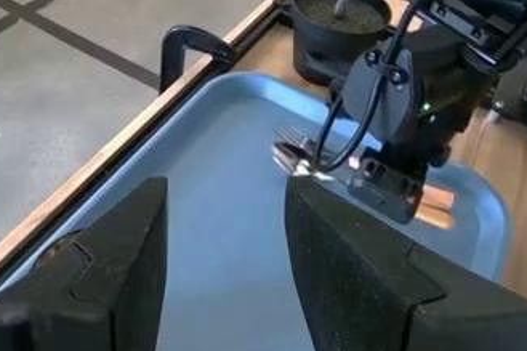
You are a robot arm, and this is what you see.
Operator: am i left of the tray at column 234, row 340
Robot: Yes
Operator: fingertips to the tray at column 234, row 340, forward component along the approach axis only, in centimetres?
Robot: Approximately 25 cm
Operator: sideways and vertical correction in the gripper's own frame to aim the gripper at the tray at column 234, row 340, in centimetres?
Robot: 3 cm right, 27 cm down
